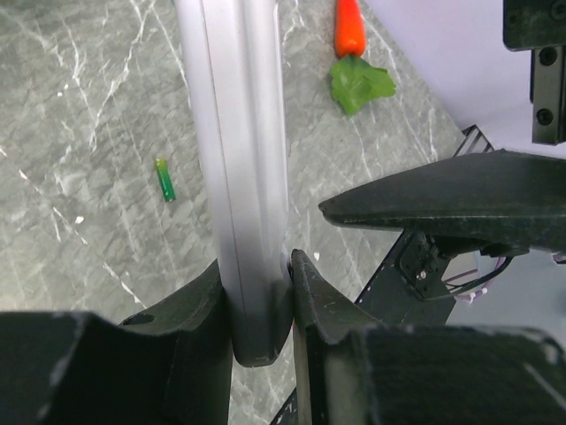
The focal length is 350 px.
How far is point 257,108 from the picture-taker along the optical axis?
0.08m

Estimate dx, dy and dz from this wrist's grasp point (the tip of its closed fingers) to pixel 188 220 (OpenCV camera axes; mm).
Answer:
(-86, -12, 192)

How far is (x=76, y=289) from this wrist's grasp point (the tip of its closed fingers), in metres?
0.21

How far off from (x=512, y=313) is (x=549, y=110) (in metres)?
0.55

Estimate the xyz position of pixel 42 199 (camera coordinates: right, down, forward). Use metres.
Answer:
(-0.200, -0.013, 0.286)

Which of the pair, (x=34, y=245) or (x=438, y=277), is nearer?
(x=34, y=245)

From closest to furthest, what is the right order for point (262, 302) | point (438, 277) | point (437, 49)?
point (262, 302)
point (438, 277)
point (437, 49)

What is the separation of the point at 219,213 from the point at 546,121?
0.12 metres

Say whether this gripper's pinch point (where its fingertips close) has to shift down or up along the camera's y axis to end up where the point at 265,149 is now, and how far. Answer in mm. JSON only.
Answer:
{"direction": "up", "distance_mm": 33}

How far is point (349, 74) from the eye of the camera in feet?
1.60

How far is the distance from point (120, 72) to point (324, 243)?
0.942ft

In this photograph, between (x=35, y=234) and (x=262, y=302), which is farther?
(x=35, y=234)

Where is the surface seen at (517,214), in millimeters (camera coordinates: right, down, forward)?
(58, 0, 85)

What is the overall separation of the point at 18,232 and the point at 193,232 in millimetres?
140

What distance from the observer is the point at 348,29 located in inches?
19.87

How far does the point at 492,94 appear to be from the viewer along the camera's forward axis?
2.009 ft

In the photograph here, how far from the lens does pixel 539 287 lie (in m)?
0.62

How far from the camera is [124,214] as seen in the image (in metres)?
0.31

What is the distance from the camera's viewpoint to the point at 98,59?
34.3 centimetres

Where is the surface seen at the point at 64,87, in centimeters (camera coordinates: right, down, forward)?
(-20.3, -11.9, 32.0)

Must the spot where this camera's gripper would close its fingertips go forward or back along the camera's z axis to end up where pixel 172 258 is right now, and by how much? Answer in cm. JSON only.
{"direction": "forward", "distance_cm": 17.4}

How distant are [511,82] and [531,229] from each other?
641 mm

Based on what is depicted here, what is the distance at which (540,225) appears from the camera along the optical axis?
8.3 cm

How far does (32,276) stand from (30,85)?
17.1 cm

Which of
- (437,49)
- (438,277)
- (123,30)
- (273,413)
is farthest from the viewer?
(437,49)

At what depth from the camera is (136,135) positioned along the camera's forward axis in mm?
340

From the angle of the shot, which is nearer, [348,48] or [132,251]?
[132,251]
